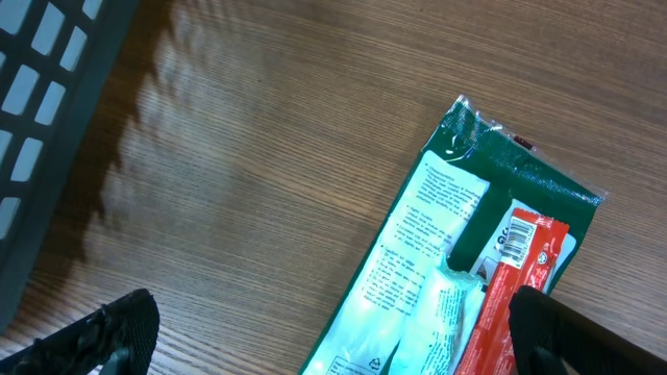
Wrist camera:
**Question:** Check the distance from my fingertips to the green packet. Answer in millimeters.
**Answer:** roughly 189 mm

